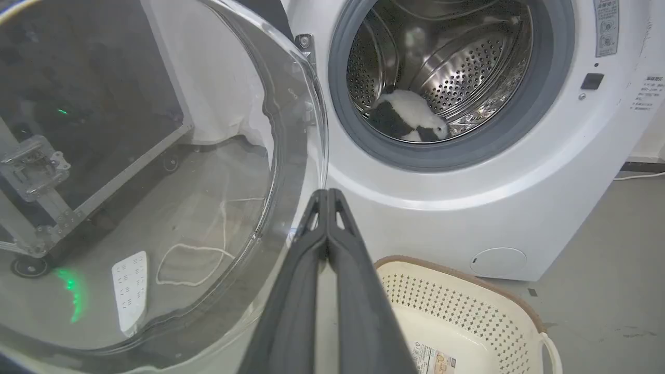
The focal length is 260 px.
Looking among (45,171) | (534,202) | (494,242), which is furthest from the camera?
(45,171)

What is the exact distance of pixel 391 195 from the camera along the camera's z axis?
515 mm

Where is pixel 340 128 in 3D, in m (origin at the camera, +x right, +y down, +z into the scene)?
(0.017, -0.094, 0.452)

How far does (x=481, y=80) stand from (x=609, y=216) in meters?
0.623

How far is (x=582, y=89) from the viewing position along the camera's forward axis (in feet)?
1.125

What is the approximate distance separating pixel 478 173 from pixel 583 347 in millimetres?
438

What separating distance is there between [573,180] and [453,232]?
21.9cm

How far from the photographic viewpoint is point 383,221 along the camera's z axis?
542mm

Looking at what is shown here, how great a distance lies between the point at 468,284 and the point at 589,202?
25.5 centimetres

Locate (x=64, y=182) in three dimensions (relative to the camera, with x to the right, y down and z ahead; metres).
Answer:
(-0.723, 0.002, 0.658)

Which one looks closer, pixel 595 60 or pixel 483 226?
pixel 595 60

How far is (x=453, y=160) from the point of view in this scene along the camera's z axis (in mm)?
449

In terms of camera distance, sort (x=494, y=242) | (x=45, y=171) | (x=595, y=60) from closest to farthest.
(x=595, y=60), (x=494, y=242), (x=45, y=171)

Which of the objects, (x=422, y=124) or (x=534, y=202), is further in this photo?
(x=422, y=124)

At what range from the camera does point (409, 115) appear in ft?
2.008

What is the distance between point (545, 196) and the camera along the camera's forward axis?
0.434 meters

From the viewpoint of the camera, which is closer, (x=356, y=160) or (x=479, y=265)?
(x=356, y=160)

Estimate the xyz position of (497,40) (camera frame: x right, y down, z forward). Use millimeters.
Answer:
(396, -336, 587)

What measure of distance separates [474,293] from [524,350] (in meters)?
0.110

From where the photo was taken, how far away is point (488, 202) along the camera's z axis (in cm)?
46.4

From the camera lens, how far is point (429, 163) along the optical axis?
1.515 feet

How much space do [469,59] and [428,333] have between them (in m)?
0.658

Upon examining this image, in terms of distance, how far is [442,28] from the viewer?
63.7cm
